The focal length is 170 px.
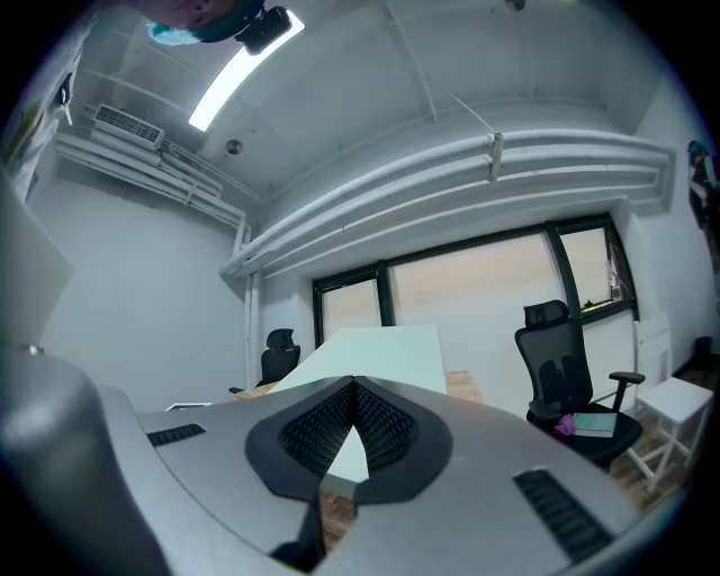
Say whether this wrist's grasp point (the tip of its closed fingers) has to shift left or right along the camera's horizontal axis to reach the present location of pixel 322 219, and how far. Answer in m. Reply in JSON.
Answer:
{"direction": "left", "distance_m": 0.294}

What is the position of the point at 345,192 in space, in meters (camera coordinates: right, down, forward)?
(-0.087, -0.634, 1.029)

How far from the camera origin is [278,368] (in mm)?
1269

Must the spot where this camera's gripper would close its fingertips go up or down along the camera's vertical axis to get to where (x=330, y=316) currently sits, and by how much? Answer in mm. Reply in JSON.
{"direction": "down", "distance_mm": 253}

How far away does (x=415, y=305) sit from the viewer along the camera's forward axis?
1.48 metres

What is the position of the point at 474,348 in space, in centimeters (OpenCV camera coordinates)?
(92.2, 47.0, 118.1)

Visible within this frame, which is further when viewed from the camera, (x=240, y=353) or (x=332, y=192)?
(x=240, y=353)

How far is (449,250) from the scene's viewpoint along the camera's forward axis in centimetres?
139.7

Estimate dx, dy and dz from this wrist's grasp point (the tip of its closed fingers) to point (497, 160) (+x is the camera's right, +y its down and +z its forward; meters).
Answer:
(0.838, -0.830, 0.599)

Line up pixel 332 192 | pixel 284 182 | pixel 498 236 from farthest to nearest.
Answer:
pixel 284 182 → pixel 498 236 → pixel 332 192

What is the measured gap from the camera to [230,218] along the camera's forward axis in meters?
1.84

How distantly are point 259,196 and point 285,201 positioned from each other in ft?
1.66

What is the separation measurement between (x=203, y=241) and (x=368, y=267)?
2141 mm

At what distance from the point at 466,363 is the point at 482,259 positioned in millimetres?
884

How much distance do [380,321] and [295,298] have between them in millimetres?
944

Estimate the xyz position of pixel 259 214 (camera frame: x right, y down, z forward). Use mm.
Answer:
(-1585, -1197, 2356)

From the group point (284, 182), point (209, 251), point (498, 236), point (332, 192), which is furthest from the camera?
point (284, 182)

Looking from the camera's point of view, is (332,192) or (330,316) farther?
(330,316)

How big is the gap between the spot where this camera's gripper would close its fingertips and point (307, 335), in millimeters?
1816

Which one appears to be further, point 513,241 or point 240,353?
point 240,353

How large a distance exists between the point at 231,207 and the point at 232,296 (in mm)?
1168

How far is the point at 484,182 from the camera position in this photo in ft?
3.12

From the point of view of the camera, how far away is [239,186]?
73.32 inches

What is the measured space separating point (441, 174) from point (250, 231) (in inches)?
92.51

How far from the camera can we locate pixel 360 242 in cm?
154.1

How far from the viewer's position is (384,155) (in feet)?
4.85

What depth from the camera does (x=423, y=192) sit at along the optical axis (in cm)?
105.7
